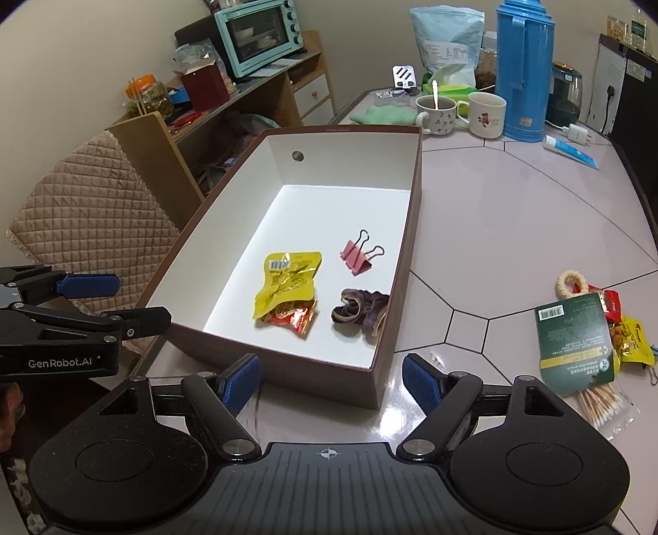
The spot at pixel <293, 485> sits 4.7 centimetres from the camera.
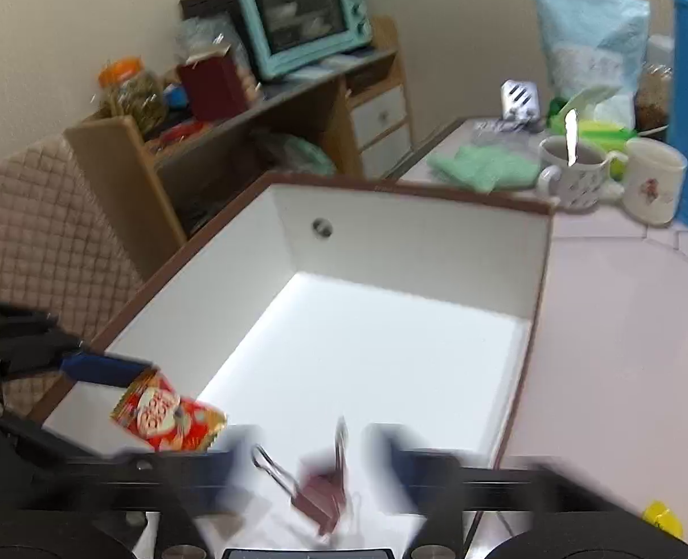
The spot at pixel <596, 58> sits 49.5 centimetres from the camera.
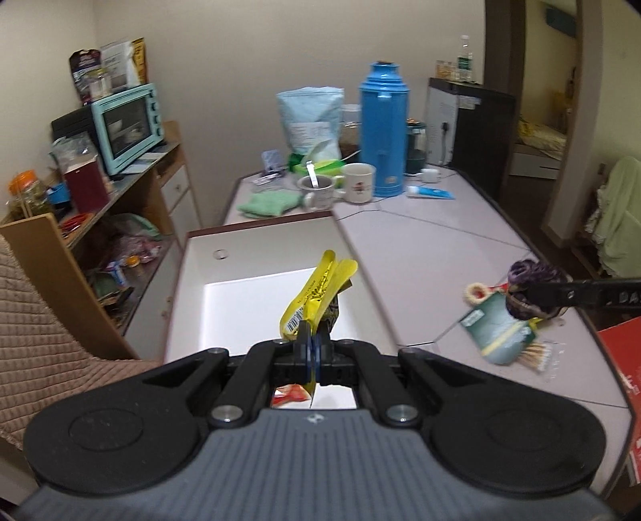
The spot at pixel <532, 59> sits 257.5 centimetres from the camera.
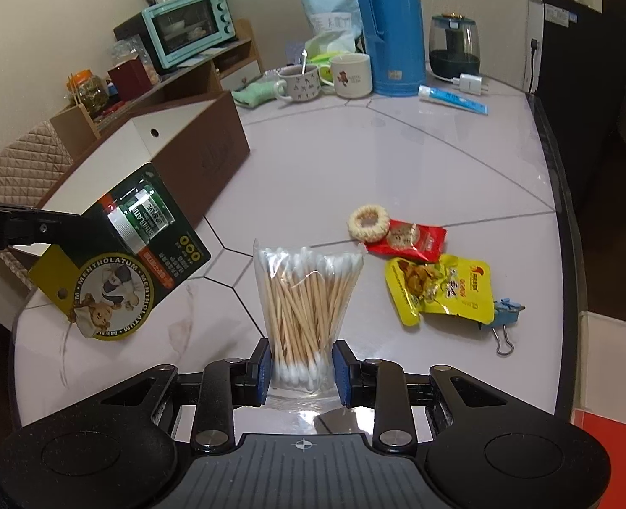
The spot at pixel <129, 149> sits 50.8 centimetres from the camera.
